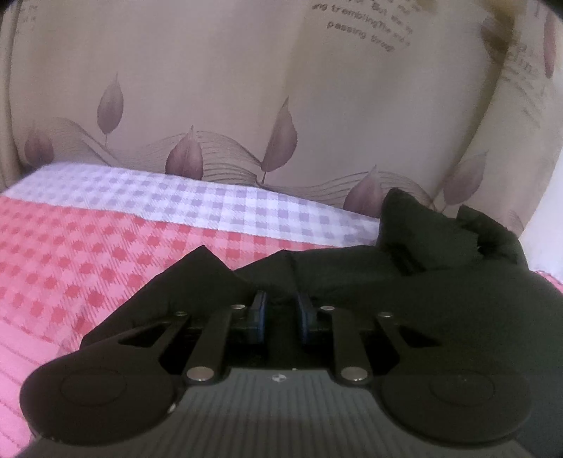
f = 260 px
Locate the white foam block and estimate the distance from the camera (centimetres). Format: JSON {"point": null, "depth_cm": null}
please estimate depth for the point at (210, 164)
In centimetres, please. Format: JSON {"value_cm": 31.0}
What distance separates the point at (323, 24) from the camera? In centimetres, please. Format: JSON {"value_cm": 17.5}
